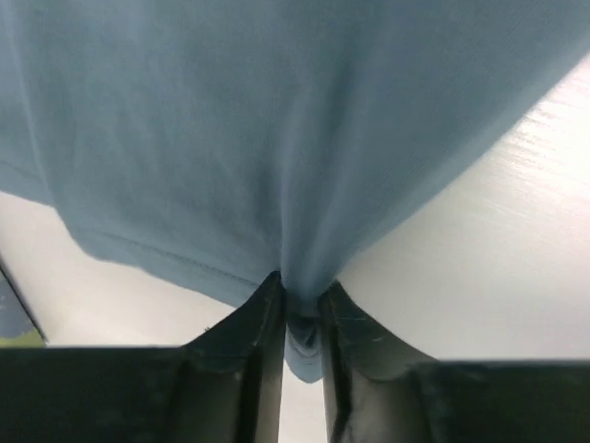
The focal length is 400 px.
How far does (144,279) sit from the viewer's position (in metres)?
0.195

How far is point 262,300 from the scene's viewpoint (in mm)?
110

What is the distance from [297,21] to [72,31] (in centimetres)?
7.0

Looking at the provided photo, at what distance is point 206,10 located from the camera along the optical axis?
0.097 meters

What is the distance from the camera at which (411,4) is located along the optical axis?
0.268ft

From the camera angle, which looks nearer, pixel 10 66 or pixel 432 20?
pixel 432 20

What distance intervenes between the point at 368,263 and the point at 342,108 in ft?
0.185

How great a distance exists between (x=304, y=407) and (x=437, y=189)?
176 millimetres

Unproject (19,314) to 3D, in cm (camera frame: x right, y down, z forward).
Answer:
(-18.4, 6.2, 26.4)

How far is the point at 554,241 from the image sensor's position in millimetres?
107

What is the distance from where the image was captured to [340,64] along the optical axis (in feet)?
0.313

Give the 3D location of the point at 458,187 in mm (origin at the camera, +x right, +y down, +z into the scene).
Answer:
(44, -9, 106)

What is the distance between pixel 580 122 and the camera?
8.6cm

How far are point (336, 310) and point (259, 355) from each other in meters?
0.035

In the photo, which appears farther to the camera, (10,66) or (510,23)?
(10,66)

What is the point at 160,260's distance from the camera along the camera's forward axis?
17.5 centimetres

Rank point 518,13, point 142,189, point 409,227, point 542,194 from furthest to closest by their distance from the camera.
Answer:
point 142,189
point 409,227
point 542,194
point 518,13

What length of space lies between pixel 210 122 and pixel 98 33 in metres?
0.039

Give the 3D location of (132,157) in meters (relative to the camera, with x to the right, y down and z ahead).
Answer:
(-0.056, -0.022, 0.139)

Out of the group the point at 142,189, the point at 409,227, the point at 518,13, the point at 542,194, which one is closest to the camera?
the point at 518,13

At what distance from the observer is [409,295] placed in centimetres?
14.0

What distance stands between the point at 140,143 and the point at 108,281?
0.349ft

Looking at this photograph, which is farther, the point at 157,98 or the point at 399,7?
the point at 157,98
